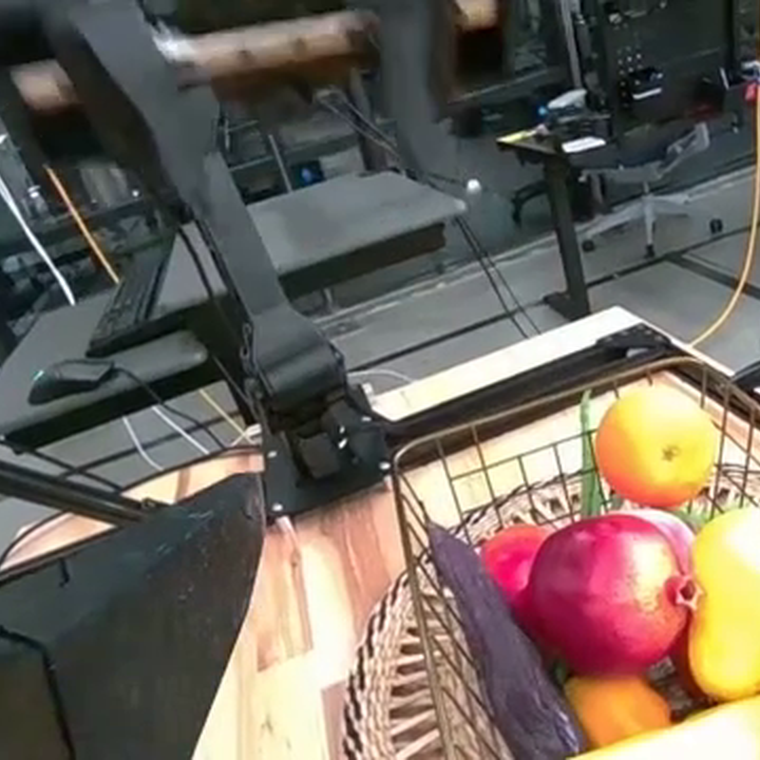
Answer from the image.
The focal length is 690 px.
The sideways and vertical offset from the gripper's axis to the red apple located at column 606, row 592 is 2.3 inches to the right and 6.0 inches down.
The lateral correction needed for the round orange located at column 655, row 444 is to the right.
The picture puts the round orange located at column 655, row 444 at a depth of 16.4 inches.
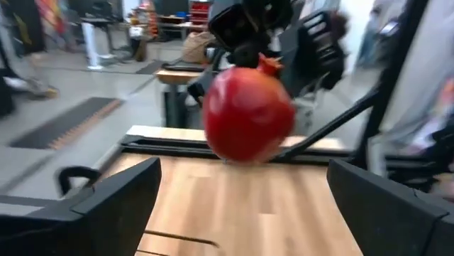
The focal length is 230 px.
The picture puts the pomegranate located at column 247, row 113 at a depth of 6.6 inches.
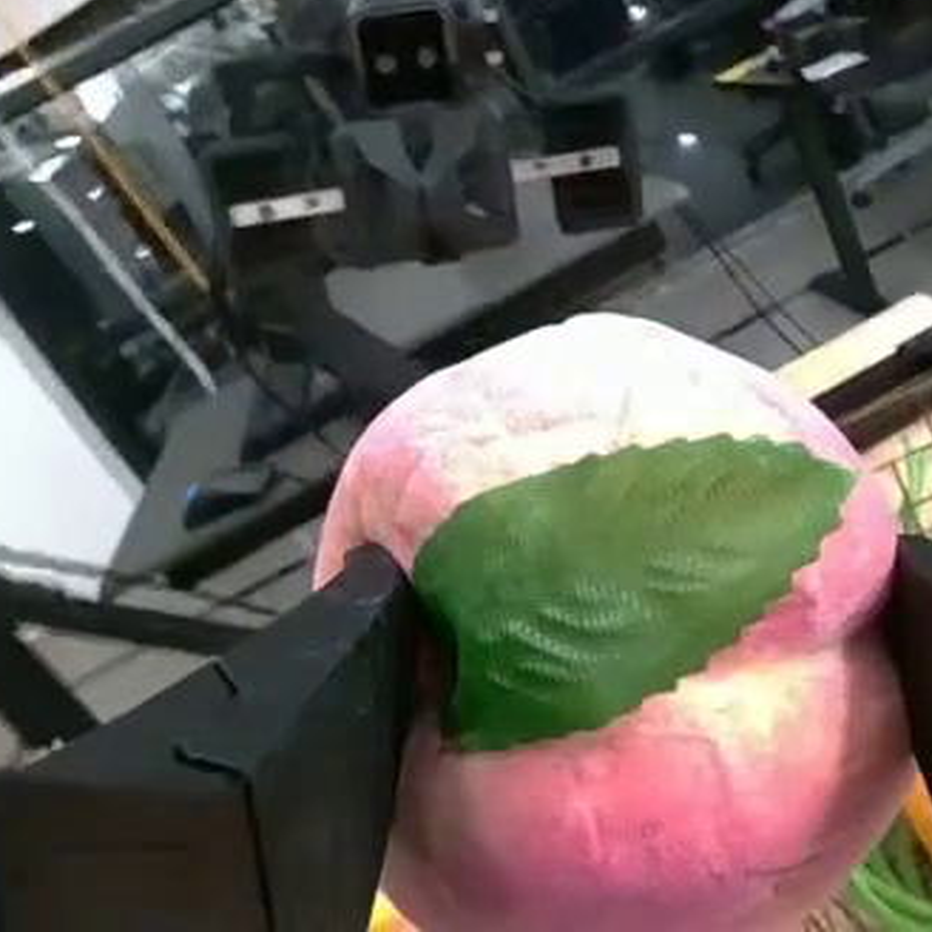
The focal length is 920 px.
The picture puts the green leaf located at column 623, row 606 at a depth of 3.6 inches.
